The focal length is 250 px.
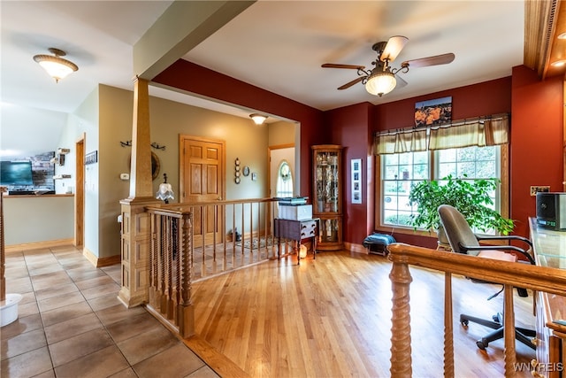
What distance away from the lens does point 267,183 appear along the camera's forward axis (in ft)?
19.7

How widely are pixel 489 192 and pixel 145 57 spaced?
14.8 ft

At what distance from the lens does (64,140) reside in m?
5.84

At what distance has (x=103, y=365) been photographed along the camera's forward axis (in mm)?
1653

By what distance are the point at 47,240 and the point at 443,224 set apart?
6263 millimetres

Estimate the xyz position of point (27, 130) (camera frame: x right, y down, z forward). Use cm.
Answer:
(-577, -132, 574)

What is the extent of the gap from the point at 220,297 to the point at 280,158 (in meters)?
3.75

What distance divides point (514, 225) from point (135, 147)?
4.46 m

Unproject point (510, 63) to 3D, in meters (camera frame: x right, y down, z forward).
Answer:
(2.71, -1.49, 3.02)

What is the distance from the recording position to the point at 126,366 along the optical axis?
1.64 meters

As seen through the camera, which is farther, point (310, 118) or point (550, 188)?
point (310, 118)

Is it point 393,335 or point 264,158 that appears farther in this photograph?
point 264,158

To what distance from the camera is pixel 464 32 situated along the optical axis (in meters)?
2.39

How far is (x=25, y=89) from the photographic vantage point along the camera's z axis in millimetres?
3797

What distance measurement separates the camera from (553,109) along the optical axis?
2.89 m

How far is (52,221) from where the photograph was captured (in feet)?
15.6

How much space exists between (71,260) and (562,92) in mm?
6798

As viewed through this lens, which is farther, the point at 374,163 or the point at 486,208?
the point at 374,163

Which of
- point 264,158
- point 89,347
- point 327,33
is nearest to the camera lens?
point 89,347

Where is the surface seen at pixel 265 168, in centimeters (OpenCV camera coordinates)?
(-41, -48, 598)

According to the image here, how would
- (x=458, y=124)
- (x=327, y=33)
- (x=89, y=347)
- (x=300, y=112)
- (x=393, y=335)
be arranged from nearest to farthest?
(x=393, y=335) → (x=89, y=347) → (x=327, y=33) → (x=458, y=124) → (x=300, y=112)

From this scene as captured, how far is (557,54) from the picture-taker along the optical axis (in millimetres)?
2395

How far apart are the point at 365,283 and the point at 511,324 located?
239cm
